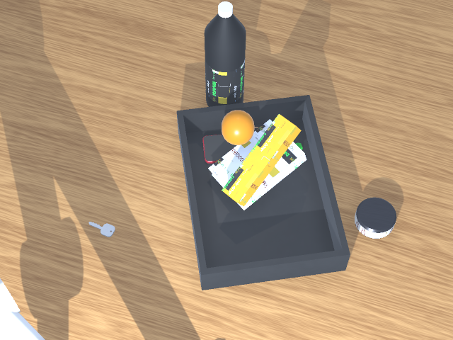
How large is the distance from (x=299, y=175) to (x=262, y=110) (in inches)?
6.62

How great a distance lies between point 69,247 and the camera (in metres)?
1.736

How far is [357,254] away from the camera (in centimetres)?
173.1

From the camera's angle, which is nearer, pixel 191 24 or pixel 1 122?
pixel 1 122

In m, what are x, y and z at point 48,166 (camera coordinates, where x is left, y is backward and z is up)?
(0.395, -1.840, 0.007)

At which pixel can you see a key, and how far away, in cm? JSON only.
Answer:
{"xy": [104, 229], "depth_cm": 175.5}

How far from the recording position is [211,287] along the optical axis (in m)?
1.683

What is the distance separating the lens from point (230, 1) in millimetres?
2102

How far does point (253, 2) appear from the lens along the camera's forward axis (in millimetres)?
2101

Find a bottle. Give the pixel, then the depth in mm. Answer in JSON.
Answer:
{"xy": [224, 58], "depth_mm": 1747}

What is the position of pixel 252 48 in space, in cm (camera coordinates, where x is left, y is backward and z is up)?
(-6.3, -202.2, 29.6)

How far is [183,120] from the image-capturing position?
181.6cm

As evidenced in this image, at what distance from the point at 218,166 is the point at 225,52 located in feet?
0.808

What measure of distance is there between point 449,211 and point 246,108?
495 millimetres

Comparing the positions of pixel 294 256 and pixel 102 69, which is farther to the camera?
pixel 102 69

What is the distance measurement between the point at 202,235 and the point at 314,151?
1.013 ft

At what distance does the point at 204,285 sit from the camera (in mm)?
1666

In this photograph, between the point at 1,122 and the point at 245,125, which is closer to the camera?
the point at 245,125

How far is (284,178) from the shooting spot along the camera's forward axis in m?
1.824
